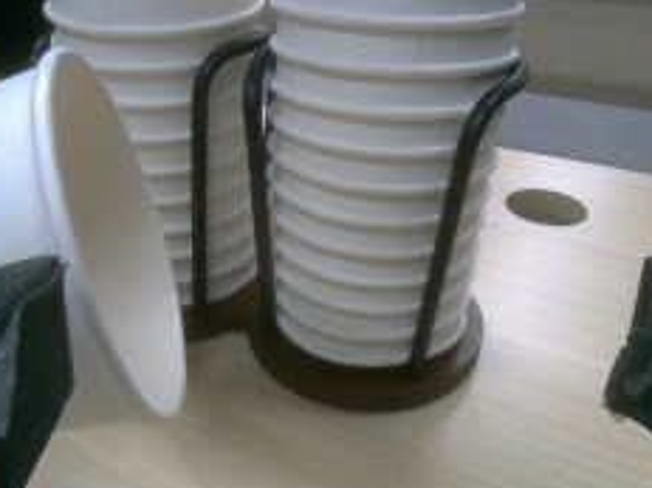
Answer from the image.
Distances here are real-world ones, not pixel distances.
Q1. I'd like to know the distance between point (241,215) and point (311,9).
A1. 4.2 inches

Q2. Of the two, point (241,215) and point (286,80), which one is farther back?
A2. Point (241,215), I'd say.

Q3. Who is nearer to the camera, point (311,9) or point (249,311)?
A3. Point (311,9), it seems.

Q4. What distance separates point (563,249) from the camera?
A4. The depth is 14.2 inches.

